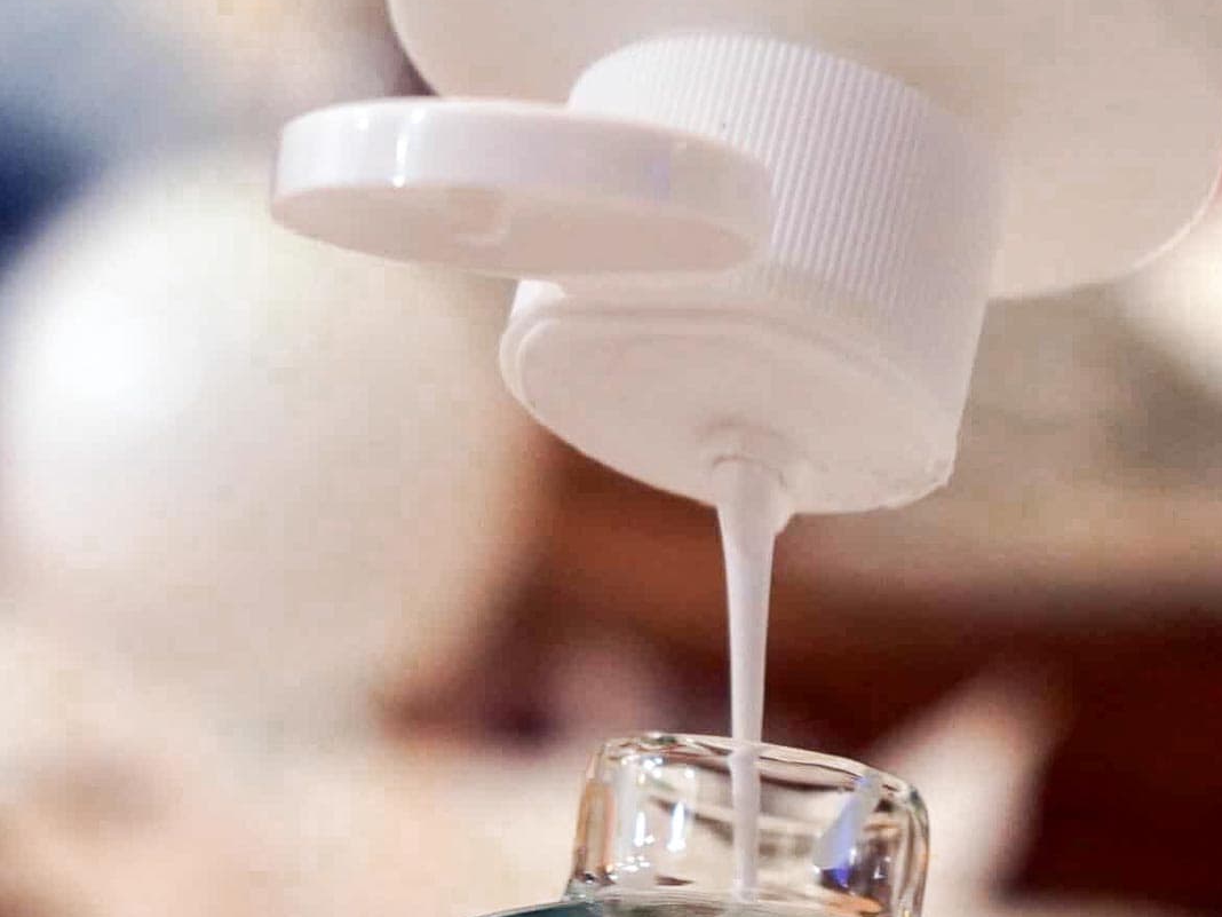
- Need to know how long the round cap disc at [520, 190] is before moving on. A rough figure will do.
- 0.02 m
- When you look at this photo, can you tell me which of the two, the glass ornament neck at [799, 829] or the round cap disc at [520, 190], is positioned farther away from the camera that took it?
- The glass ornament neck
